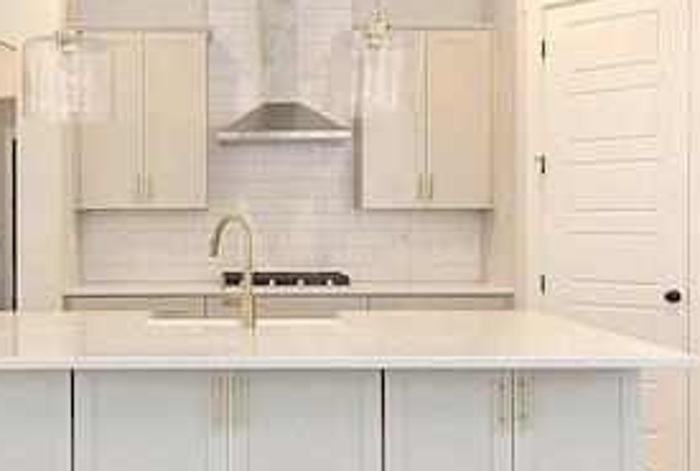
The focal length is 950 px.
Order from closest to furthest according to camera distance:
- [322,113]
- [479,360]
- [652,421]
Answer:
[479,360] → [652,421] → [322,113]

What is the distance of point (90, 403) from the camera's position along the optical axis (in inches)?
108

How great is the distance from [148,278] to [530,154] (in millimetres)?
2350

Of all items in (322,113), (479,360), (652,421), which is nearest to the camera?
(479,360)

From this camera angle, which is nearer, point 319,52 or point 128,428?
point 128,428

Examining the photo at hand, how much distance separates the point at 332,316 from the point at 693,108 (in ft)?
6.97

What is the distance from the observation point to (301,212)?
5.86 metres

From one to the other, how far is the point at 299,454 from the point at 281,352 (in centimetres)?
38

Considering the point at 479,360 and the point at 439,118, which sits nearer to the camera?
the point at 479,360

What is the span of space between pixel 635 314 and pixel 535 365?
241 cm

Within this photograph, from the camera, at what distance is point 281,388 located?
9.22ft

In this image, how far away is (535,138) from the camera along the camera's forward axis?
5191 mm

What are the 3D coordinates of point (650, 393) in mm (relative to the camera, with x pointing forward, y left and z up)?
(4793, -1414, -751)

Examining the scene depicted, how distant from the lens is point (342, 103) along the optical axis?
3.04 meters

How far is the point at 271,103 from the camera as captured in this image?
218 inches

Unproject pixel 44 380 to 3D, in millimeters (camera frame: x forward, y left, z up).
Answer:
(2717, 900, -427)

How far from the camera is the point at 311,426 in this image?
282 cm

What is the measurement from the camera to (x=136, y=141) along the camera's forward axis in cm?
538

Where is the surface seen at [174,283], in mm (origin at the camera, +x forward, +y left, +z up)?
(5646, 1065, -290)

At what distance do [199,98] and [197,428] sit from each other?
2.99 metres

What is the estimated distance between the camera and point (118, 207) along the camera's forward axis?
5388mm

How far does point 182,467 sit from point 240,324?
64cm

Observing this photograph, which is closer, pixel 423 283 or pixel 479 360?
pixel 479 360
